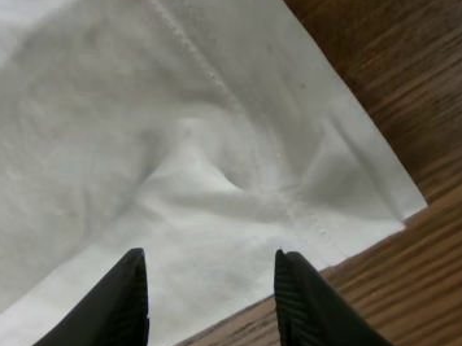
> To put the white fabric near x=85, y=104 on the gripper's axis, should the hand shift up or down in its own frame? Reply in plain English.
To aim directly at the white fabric near x=85, y=104, the end effector must shift, in its own frame, up.
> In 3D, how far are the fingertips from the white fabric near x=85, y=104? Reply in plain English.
Straight-line range from the fingertips to the white fabric: 64mm.
